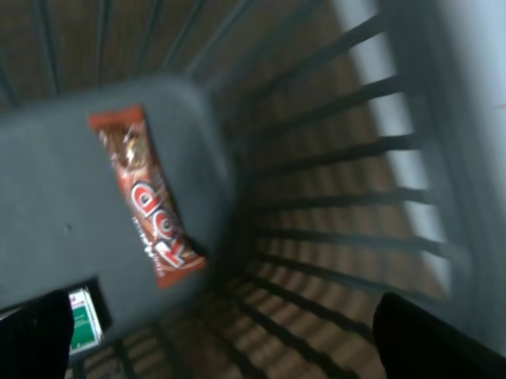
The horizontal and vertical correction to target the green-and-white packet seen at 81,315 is 12.7 centimeters to the left and 16.0 centimeters down.
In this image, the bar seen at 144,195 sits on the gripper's left.
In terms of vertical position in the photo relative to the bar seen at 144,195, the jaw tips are further down.
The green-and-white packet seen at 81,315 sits 30.1 centimeters from the camera.
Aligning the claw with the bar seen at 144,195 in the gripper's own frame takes 7.9 centimeters to the left and 7.9 centimeters down.
